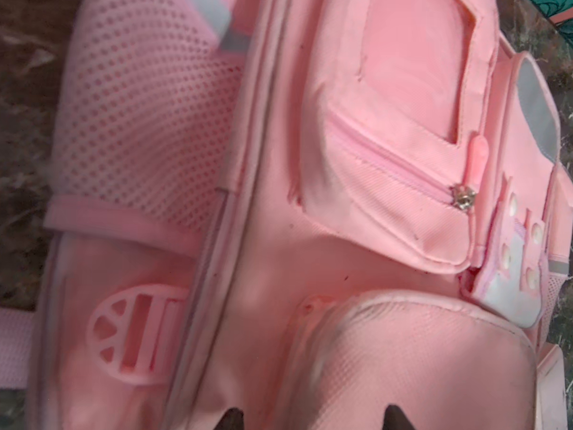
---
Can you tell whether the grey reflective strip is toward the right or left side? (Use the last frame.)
Right.
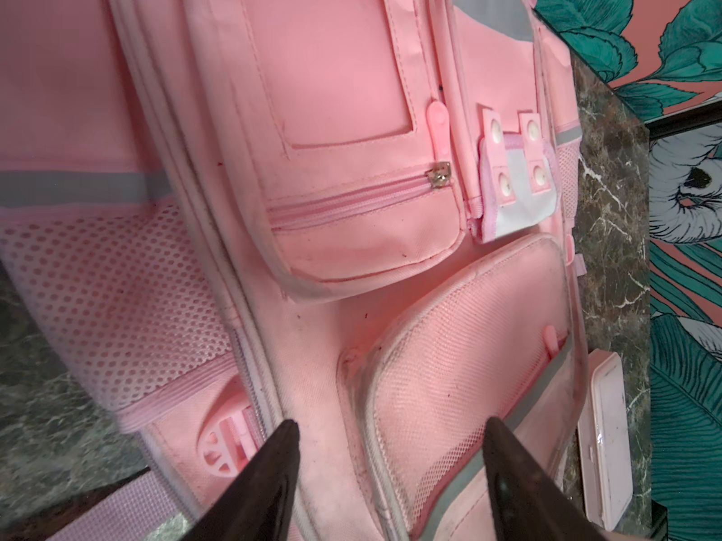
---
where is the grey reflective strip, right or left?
Right.
